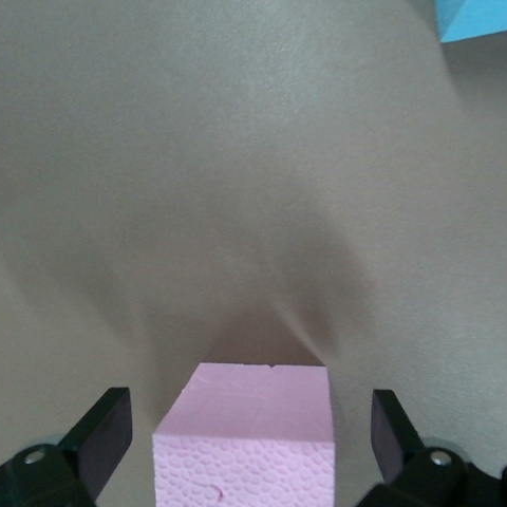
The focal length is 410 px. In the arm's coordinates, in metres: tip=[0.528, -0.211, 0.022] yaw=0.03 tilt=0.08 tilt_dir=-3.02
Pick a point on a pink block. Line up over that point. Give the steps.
Pink block: pixel (244, 438)
Spot straight below the gripper: (251, 412)
Gap right in the picture ≈ 0.002 m
Gap up in the picture ≈ 0.005 m (as if seen from straight overhead; perspective puts the point's pixel below the landing spot)
Picture right, in the arm's axes = (cos(yaw), sin(yaw)) = (cos(0.03), sin(0.03)) = (1.000, 0.030)
Picture up, in the arm's axes = (-sin(yaw), cos(yaw)) = (-0.030, 1.000)
Move = gap right × picture right + gap up × picture up = 0.002 × (1.000, 0.030) + 0.005 × (-0.030, 1.000) = (0.002, 0.005) m
New position = tip + move = (0.528, -0.211) + (0.002, 0.005) = (0.530, -0.206) m
Distance to move = √(0.002² + 0.005²) = 0.005 m
Lined up already (within 0.02 m)? 0.005 < 0.02, so yes
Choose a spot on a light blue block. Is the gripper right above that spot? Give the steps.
Light blue block: pixel (462, 18)
Spot straight below the gripper: (251, 412)
Gap right in the picture ≈ 0.080 m
Gap up in the picture ≈ 0.149 m
Picture right, in the arm's axes = (cos(yaw), sin(yaw)) = (cos(0.03), sin(0.03)) = (1.000, 0.030)
Picture up, in the arm's axes = (-sin(yaw), cos(yaw)) = (-0.030, 1.000)
Move = gap right × picture right + gap up × picture up = 0.080 × (1.000, 0.030) + 0.149 × (-0.030, 1.000) = (0.076, 0.151) m
New position = tip + move = (0.528, -0.211) + (0.076, 0.151) = (0.604, -0.060) m
Distance to move = √(0.076² + 0.151²) = 0.169 m
Lined up (within 0.02 m)? 0.169 ≥ 0.02, so no
